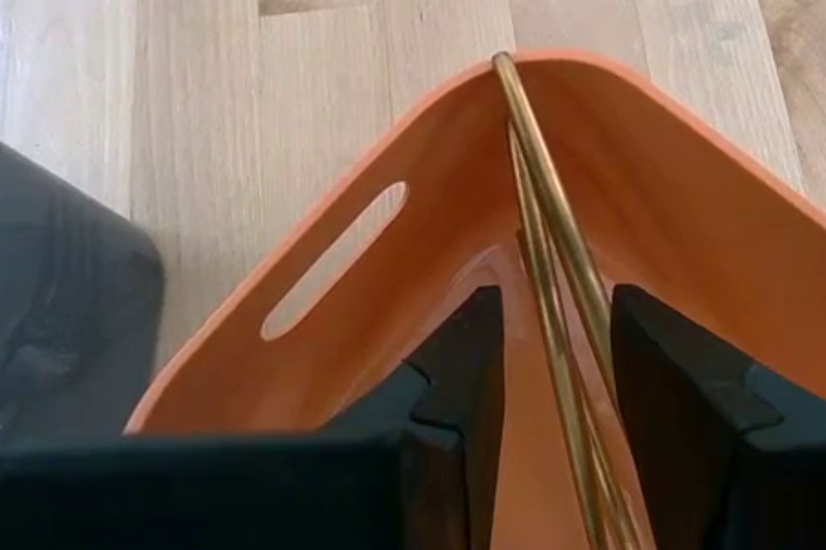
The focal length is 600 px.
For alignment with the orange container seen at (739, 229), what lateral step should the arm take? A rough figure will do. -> Right 5 cm.
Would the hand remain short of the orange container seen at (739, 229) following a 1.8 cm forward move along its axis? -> Yes.
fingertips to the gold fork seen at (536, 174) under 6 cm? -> Yes.
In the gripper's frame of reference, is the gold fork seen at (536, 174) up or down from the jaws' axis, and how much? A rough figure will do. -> Up 2 cm.
